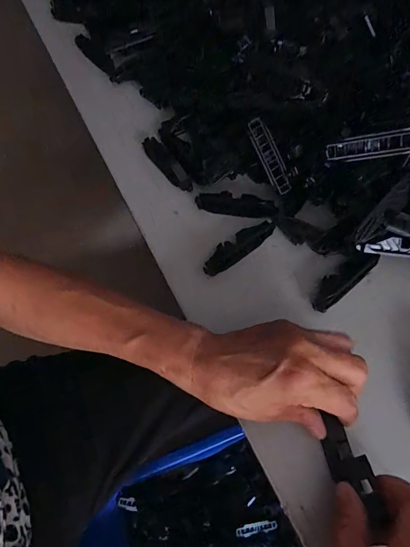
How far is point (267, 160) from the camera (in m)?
0.347
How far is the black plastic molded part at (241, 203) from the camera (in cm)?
37.0
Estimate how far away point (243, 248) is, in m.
0.344
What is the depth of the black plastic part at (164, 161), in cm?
39.1
